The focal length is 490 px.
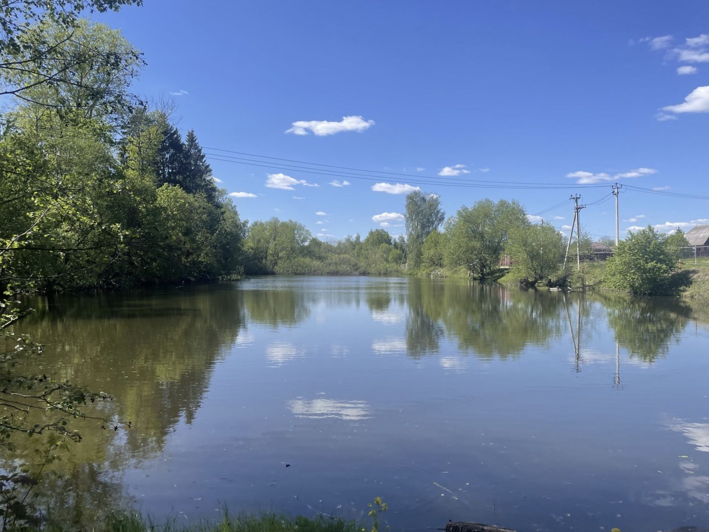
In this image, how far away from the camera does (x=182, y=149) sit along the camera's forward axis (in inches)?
2084

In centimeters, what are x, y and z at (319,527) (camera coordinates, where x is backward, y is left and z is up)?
(-417, 30, -221)

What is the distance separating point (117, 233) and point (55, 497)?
2.85 metres

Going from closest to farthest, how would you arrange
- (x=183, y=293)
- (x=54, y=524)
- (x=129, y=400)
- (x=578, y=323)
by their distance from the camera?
(x=54, y=524)
(x=129, y=400)
(x=578, y=323)
(x=183, y=293)

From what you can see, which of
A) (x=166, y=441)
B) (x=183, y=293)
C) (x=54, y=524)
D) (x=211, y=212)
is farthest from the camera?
(x=211, y=212)

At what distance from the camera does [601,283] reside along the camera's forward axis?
1707 inches

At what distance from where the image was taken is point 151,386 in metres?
9.72

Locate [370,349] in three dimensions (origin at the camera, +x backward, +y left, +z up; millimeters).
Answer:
(-14500, -465, -2468)

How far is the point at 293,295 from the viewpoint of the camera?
37154 millimetres

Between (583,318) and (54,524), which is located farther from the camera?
(583,318)

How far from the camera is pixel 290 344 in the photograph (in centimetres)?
1526

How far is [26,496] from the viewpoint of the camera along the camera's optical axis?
4.83m

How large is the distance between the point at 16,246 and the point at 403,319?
18.0 metres

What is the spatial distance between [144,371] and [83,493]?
5972 millimetres

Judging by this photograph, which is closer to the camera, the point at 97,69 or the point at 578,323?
the point at 97,69

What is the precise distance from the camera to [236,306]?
2720 centimetres

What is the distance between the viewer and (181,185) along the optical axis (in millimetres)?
51775

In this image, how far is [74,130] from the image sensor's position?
22683mm

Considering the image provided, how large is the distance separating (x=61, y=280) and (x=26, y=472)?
18384mm

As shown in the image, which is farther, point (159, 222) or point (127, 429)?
point (159, 222)

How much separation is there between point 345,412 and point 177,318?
13.9m

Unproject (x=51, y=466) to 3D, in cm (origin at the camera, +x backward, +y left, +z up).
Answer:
(-589, 363, -241)

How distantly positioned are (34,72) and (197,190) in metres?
51.0
